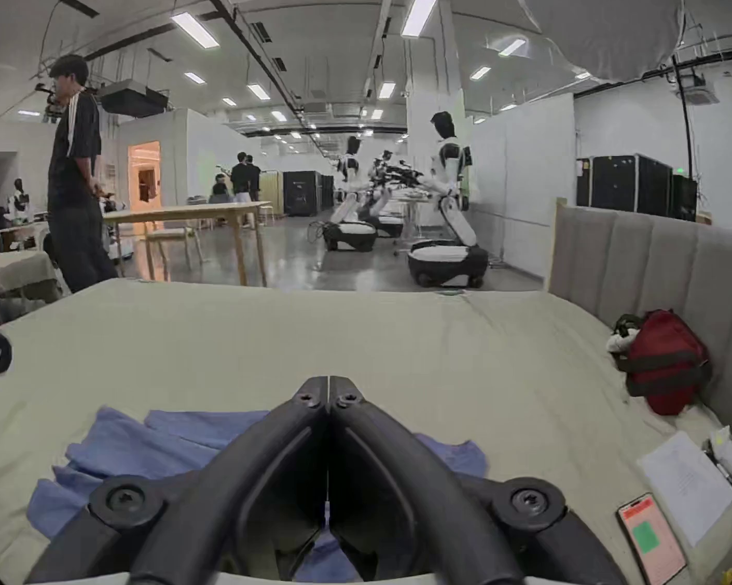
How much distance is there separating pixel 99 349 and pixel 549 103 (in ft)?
11.026

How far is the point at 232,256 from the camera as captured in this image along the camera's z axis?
364.5 cm

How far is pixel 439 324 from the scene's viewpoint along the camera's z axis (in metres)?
0.837

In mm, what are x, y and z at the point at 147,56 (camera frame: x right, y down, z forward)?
(-5685, -6171, 4480)

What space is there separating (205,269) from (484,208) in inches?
135.22

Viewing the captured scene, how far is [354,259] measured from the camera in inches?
140.36

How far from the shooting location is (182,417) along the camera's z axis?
40.4 centimetres

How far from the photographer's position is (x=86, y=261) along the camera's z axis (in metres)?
1.058

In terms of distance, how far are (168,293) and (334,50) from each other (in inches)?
324.51

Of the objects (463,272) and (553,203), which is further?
(463,272)

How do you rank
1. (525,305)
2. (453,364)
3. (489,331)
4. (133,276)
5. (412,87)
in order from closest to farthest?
(453,364)
(489,331)
(525,305)
(133,276)
(412,87)

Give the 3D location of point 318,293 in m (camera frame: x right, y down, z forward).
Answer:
(-0.172, 0.003, 1.066)

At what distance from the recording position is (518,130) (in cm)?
251.0

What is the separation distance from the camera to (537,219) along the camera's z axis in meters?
2.543

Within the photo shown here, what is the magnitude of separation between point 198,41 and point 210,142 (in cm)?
380.6

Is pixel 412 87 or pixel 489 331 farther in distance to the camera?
pixel 412 87

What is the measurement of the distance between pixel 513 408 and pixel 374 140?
27.694ft

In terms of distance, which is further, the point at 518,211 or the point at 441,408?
the point at 518,211

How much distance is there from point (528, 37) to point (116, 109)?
10.176 m

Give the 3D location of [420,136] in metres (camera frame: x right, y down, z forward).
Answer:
(1.166, -3.084, 5.283)

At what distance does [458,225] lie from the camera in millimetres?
2467

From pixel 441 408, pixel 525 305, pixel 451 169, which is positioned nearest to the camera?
pixel 441 408

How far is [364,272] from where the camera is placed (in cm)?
299.7
